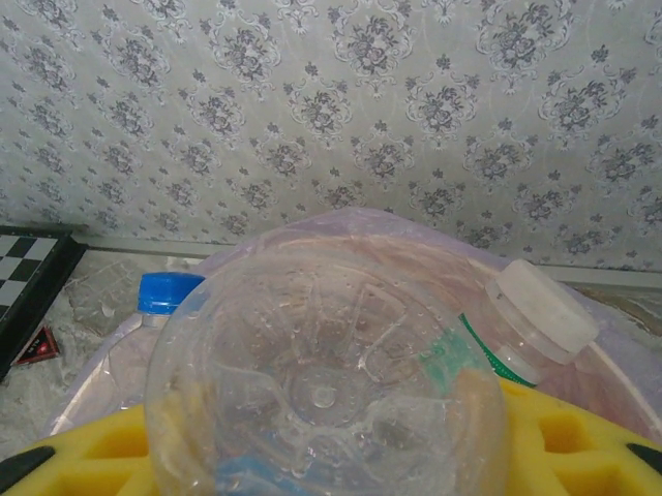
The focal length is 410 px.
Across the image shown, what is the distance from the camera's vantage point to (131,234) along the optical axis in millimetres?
679

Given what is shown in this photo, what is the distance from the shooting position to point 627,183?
0.400 metres

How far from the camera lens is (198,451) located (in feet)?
0.203

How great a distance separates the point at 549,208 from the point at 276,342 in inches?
17.50

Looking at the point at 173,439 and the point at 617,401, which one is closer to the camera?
the point at 173,439

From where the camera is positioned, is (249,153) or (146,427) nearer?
(146,427)

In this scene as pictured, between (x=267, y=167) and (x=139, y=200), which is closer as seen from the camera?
(x=267, y=167)

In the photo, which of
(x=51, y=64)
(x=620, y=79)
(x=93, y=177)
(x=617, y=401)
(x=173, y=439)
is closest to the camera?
(x=173, y=439)

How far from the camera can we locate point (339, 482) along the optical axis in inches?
2.56

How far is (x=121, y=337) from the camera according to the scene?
0.202 m

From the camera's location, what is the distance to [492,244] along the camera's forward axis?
517 mm

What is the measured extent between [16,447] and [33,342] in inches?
5.64

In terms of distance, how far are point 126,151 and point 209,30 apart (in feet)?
0.751

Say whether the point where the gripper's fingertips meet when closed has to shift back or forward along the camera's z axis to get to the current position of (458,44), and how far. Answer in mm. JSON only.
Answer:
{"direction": "forward", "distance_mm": 228}

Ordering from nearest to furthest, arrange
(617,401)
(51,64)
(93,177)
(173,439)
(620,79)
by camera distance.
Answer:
1. (173,439)
2. (617,401)
3. (620,79)
4. (51,64)
5. (93,177)

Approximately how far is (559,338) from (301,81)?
0.321 metres

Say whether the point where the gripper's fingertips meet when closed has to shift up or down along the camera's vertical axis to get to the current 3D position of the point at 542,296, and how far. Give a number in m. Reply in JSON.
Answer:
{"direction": "up", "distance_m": 0.018}

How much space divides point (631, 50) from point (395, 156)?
211 millimetres

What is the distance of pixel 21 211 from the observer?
0.692 meters

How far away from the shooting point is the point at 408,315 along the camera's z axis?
9.4 cm

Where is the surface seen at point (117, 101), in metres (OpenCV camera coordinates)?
(-0.238, -0.163, 0.443)

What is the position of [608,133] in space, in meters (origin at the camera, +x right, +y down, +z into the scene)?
(0.248, -0.103, 0.359)

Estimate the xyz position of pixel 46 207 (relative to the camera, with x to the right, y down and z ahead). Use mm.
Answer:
(-476, -69, 665)

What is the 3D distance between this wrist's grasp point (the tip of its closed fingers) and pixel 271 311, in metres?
0.026

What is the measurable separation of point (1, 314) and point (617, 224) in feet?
2.659

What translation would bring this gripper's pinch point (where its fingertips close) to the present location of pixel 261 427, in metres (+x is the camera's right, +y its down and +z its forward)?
(-0.013, -0.005, -0.024)

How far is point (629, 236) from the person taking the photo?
1.502 feet
